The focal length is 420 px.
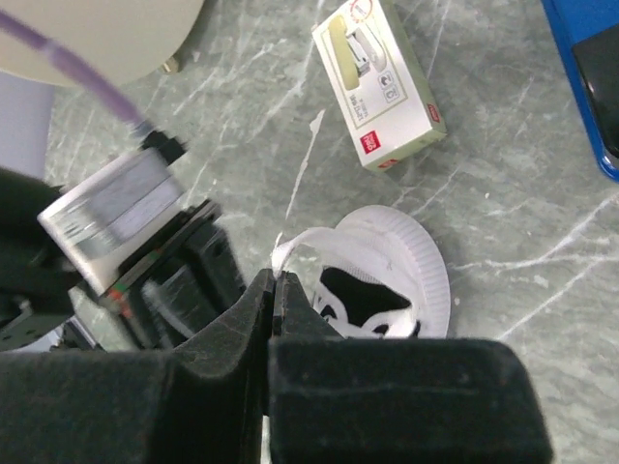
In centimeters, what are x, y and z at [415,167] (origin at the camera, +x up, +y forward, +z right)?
(4.6, 30.5, 7.6)

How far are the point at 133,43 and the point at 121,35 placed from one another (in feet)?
0.041

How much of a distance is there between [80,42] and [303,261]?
0.927 feet

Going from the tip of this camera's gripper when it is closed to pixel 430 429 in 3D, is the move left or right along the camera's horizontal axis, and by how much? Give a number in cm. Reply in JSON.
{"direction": "right", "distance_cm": 2.0}

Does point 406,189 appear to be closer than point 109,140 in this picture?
Yes

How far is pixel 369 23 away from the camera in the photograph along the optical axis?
0.277 meters

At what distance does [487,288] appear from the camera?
28.2 cm

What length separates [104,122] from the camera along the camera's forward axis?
0.557 metres

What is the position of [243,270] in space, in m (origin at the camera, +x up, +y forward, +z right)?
(-0.038, 0.417, -0.066)

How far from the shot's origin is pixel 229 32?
0.405m

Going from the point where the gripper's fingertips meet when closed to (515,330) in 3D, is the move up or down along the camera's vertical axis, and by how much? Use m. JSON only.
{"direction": "down", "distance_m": 0.045}

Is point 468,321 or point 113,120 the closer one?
point 468,321

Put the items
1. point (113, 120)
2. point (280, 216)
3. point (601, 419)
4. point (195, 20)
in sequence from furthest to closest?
point (113, 120) > point (195, 20) > point (280, 216) > point (601, 419)

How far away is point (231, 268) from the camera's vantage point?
0.229m

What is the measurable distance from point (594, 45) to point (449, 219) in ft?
0.425

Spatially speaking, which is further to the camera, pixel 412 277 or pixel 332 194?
pixel 332 194

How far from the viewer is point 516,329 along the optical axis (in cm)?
27.3

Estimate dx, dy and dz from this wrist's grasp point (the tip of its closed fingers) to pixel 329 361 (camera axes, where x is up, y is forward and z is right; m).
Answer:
(0.007, -0.115, 0.012)

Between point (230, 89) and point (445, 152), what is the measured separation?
22.5cm

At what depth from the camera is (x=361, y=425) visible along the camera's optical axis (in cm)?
3.1

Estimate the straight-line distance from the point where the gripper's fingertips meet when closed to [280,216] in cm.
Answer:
23.8

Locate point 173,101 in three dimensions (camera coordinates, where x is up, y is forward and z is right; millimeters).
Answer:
(147, 464, -153)

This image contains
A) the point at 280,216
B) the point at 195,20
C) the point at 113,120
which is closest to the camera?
the point at 280,216

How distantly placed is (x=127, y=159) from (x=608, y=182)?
25.2 cm

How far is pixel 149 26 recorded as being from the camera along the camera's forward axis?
399mm

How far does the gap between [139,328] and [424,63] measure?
25.1cm

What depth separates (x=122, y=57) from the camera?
0.395 m
